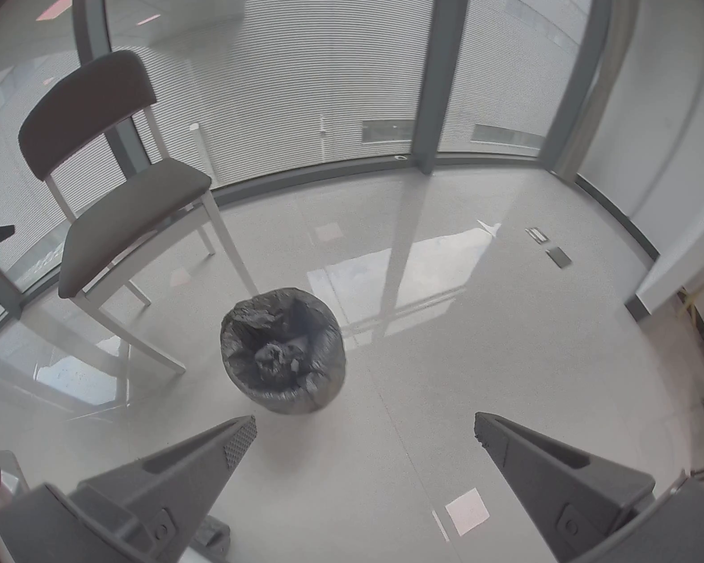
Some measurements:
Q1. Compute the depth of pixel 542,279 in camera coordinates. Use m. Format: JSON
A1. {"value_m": 0.819}

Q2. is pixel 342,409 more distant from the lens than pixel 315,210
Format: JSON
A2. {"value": false}

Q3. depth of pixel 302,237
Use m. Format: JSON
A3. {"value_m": 0.947}

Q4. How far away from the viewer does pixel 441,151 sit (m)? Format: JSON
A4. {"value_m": 1.402}

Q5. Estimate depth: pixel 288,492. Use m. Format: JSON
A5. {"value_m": 0.414}

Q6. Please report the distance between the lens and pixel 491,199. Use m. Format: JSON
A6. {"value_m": 1.184}

